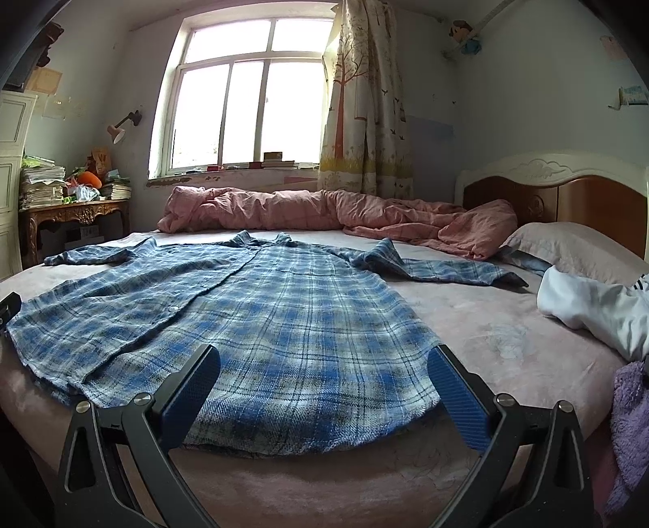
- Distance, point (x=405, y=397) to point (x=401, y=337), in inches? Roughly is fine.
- 3 in.
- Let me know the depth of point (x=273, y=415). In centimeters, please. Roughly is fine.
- 12 cm.
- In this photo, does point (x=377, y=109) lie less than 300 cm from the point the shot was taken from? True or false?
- True.
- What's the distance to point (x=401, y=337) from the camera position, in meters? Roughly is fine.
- 0.22 m.
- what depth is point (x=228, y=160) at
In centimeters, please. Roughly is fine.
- 154 cm.
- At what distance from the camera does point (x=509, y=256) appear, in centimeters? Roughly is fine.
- 64 cm.
